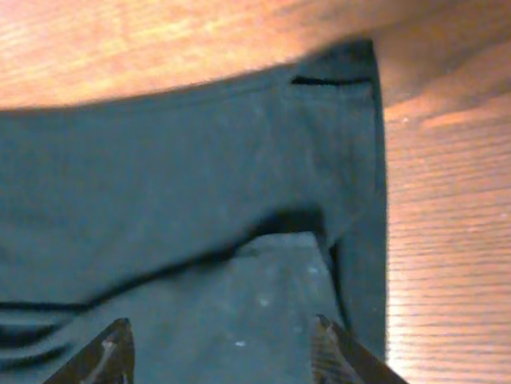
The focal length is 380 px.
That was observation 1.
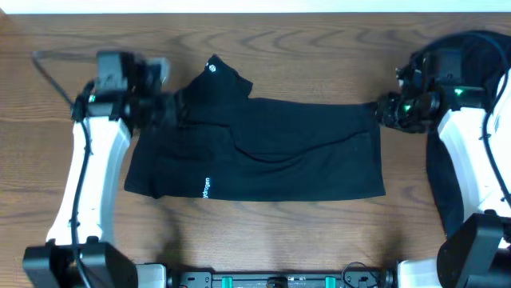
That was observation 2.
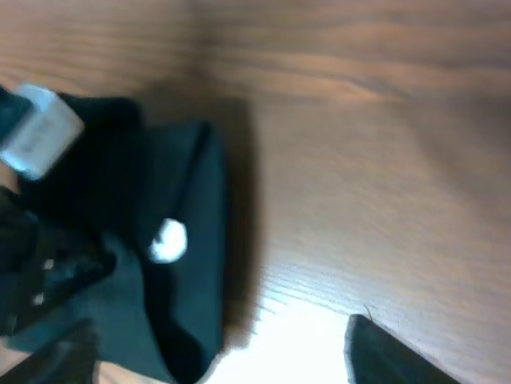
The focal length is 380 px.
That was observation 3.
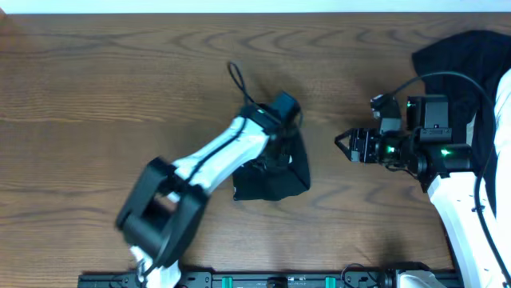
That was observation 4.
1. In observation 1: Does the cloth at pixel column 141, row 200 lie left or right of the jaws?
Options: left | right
left
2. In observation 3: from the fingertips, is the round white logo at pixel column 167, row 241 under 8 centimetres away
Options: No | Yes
No
